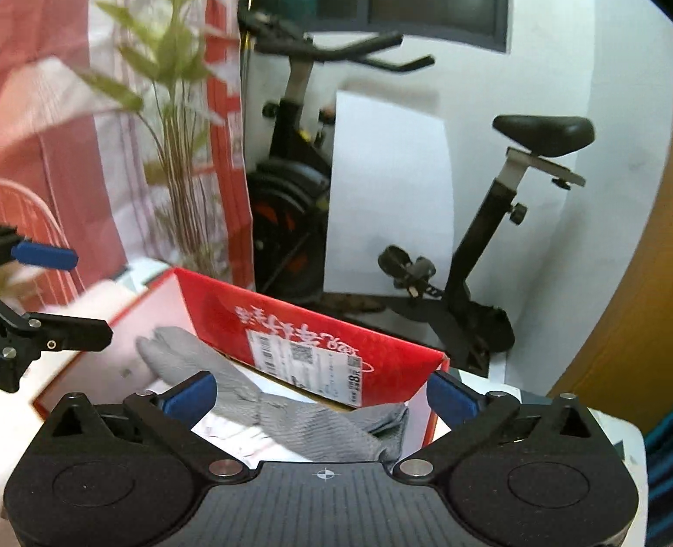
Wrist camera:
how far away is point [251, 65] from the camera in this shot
Looks like 32.8 inches.
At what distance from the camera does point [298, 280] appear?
Its depth is about 42.0 inches.
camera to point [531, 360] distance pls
About 31.7 inches.
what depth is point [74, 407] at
Point [74, 407] sits about 2.4 inches away.
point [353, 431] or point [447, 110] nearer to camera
I'd say point [353, 431].
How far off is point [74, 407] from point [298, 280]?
The distance is about 39.6 inches.
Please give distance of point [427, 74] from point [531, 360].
roughly 36.1 inches
